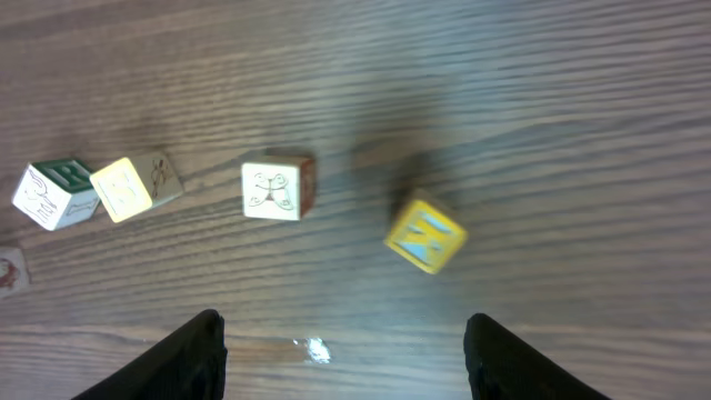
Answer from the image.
Input: Tell me how the hand must move, in its own frame, to be at the butterfly cube at 278,177. A rough figure will do.
Output: Left: 4 centimetres, then up: 0 centimetres, then forward: 10 centimetres
Input: What side-to-side motion aligns the claw with the green-faced cube at 56,198? A rough figure will do.
Output: Left: 17 centimetres
Input: What is the projected distance from the fingertips to the green-faced cube at 56,198 along the approach direction? A rough figure will do.
Output: 12 centimetres
